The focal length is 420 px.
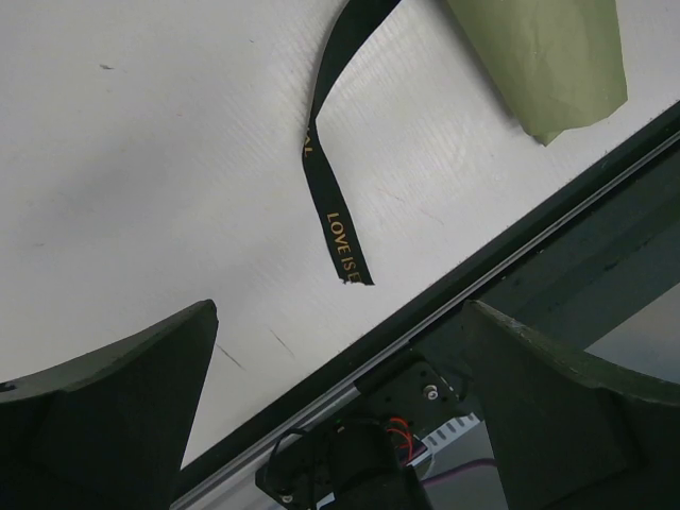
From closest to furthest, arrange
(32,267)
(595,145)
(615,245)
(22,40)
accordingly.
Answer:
(22,40) < (32,267) < (595,145) < (615,245)

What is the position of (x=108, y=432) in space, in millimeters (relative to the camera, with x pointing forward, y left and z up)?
(81, 46, -34)

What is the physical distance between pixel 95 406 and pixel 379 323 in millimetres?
297

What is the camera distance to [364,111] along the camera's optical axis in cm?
29.4

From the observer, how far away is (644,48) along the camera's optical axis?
31.8cm

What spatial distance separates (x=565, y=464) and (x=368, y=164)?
0.255 m

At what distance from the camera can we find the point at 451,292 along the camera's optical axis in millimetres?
363

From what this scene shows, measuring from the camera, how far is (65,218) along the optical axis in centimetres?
28.0

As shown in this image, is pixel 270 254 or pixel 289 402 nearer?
pixel 270 254

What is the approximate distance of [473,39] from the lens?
0.914 ft

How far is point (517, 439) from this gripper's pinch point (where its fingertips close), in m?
0.070

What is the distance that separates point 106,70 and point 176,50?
45mm

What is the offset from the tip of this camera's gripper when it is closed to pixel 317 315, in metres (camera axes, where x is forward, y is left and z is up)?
(0.195, 0.019, -0.027)

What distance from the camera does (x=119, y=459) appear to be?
0.085 metres

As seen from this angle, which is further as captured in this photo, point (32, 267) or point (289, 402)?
point (289, 402)

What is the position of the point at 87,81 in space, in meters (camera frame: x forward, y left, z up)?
(0.254, 0.157, 0.111)

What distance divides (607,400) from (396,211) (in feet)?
0.871

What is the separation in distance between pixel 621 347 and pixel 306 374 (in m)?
0.331

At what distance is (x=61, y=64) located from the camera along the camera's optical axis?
0.817 ft

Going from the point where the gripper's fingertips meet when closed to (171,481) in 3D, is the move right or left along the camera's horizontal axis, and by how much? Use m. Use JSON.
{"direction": "left", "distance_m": 0.044}

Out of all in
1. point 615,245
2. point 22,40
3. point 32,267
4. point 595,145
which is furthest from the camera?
point 615,245

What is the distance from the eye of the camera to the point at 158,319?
0.319m

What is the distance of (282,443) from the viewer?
387 millimetres

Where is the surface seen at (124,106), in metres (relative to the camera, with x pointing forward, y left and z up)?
(0.263, 0.139, 0.099)

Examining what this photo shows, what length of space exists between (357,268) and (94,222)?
192 mm

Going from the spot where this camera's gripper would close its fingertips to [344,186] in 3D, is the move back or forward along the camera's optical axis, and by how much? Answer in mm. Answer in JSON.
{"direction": "forward", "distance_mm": 161}
